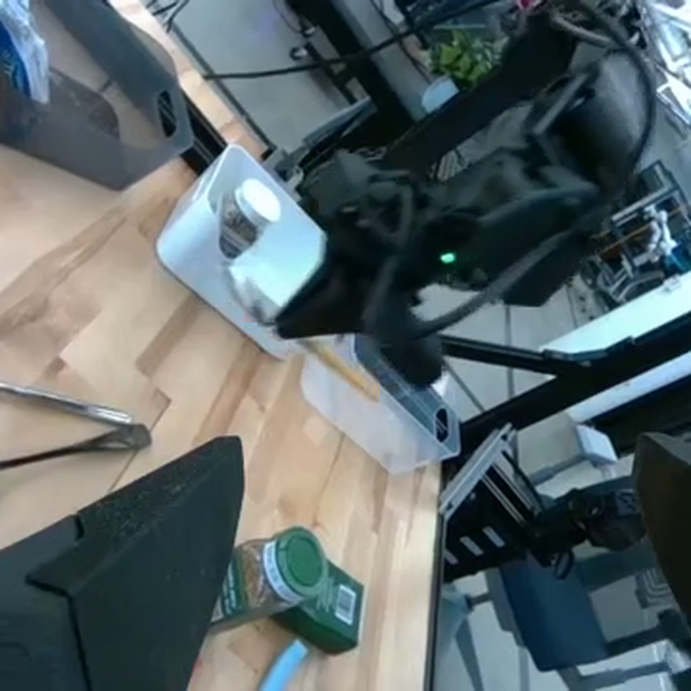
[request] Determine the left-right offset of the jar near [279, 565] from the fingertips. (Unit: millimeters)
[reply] left: 75 mm
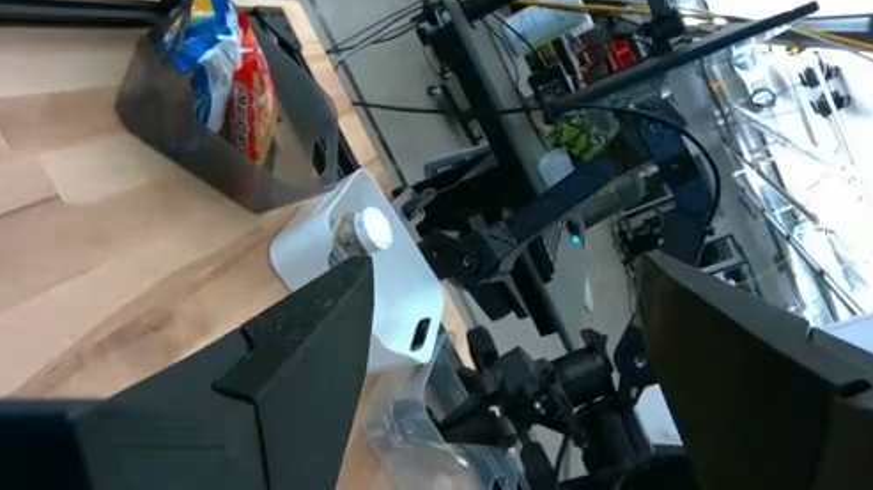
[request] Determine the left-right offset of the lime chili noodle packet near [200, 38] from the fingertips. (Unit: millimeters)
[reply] left: 215 mm
